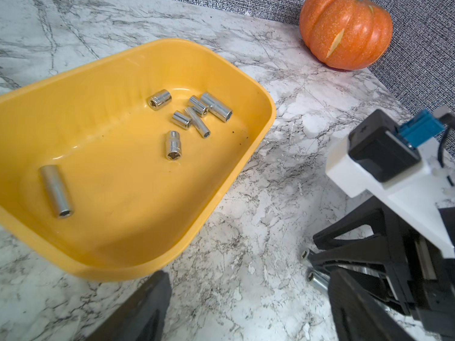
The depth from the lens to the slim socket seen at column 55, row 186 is 162 millimeters.
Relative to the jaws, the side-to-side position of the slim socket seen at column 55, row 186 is 153 millimeters to the left.
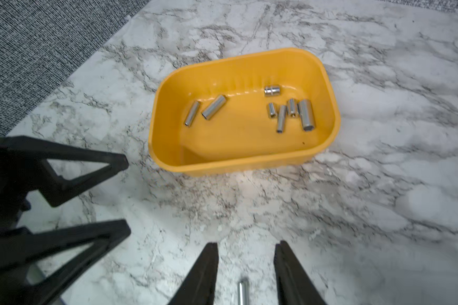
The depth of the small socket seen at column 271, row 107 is 291 millimeters.
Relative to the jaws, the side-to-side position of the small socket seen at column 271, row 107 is 39 millimeters to the right.
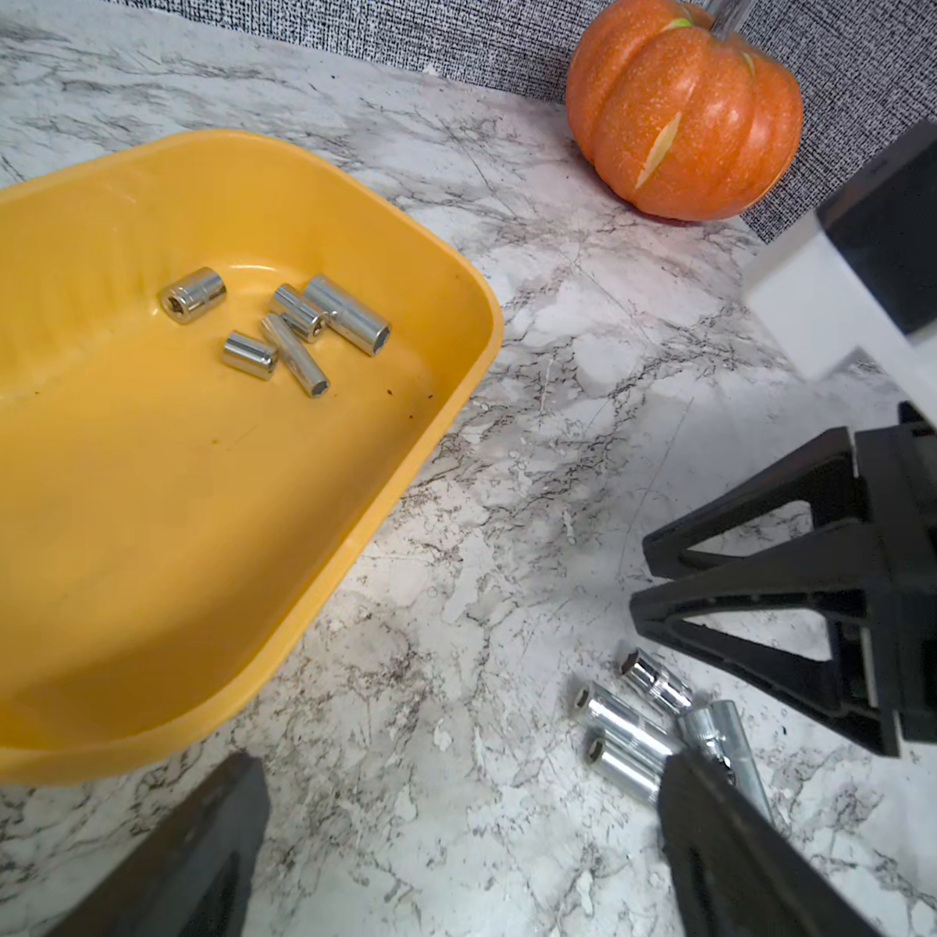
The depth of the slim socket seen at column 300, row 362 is 240 millimeters.
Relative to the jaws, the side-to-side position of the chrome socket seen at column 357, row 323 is 48 millimeters to the left.
